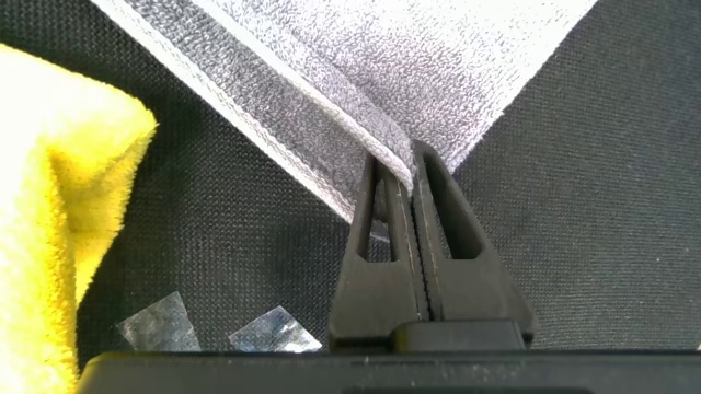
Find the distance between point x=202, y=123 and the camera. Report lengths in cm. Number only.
11.0
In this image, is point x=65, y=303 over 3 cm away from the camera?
Yep
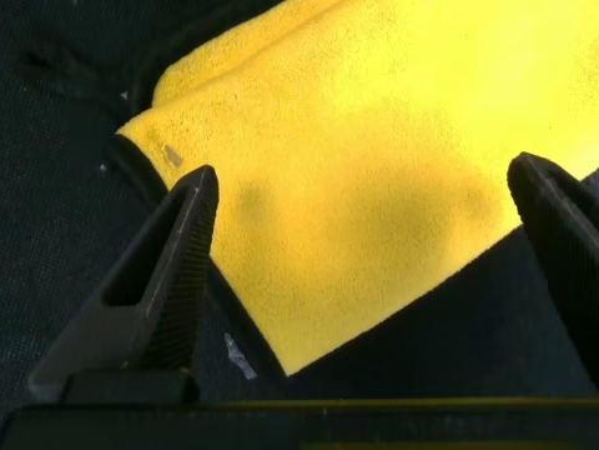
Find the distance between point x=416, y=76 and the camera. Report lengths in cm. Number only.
18.3
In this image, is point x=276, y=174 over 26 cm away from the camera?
Nope
